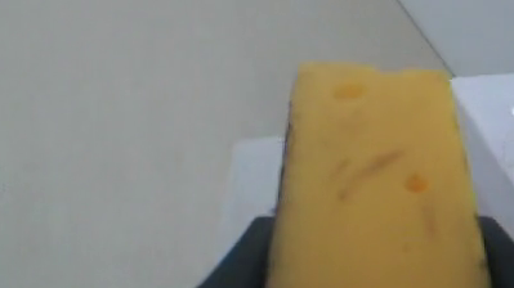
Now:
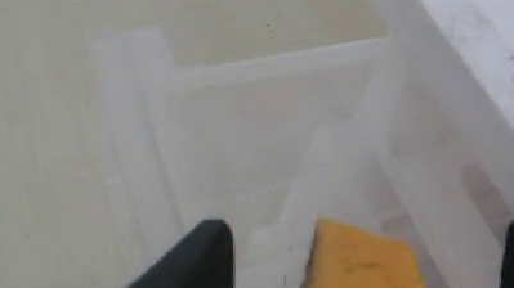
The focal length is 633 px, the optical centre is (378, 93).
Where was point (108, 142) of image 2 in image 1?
[196, 219]
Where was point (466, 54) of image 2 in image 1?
out of view
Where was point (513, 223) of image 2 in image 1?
on the gripper
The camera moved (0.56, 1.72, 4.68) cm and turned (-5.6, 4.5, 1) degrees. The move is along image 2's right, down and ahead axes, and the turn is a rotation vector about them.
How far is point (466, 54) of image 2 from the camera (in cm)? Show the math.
Match in image 1: out of view, so can't triangulate
Depth by eye ~ 17.4 cm
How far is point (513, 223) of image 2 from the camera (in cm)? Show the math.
Match in image 1: it moves with the camera, so can't triangulate
Depth by eye ~ 11.5 cm
